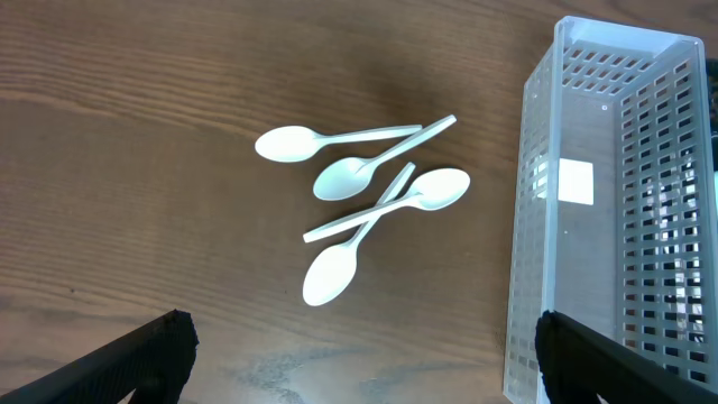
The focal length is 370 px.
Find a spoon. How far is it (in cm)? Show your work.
Location: (344, 177)
Edge pixels: (314, 194), (446, 127)
Size in the image = √((446 - 314)² + (194 - 127)²) = 148 px
Real size ≈ 15.4 cm
Depth = focal length · real size / size in the image = 370 · 15.4 / 148 = 38.5 cm
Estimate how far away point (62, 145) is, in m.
0.36
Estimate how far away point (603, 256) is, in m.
0.35
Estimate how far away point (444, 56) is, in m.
0.40
